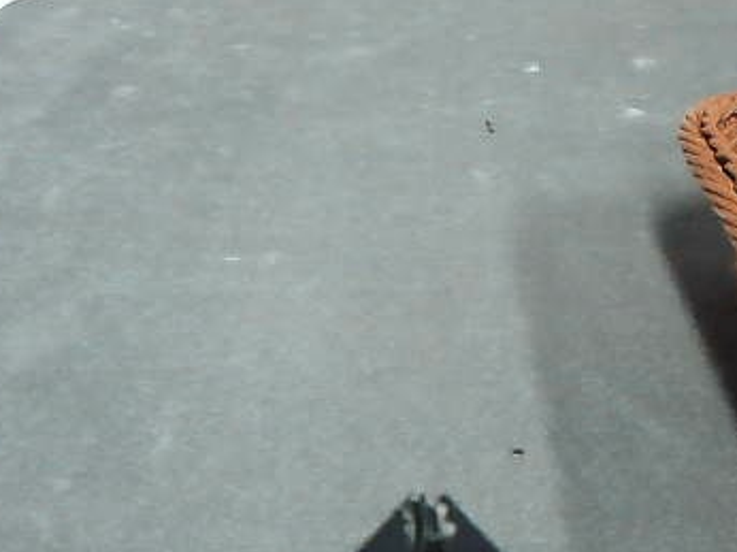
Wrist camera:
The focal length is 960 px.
Has point (493, 9) got more than 90 centimetres of space between it and the camera? (yes/no)
no

farther from camera: point (480, 84) or point (197, 284)?
point (480, 84)

What depth would a depth sensor at the camera report for point (601, 114) (cm)?
roughly 50.8 centimetres

Does point (708, 531) or point (378, 290) sit farther from the camera?
point (378, 290)

Looking at this photo, what's the depth of point (265, 241) (cm)?
roughly 42.0 centimetres

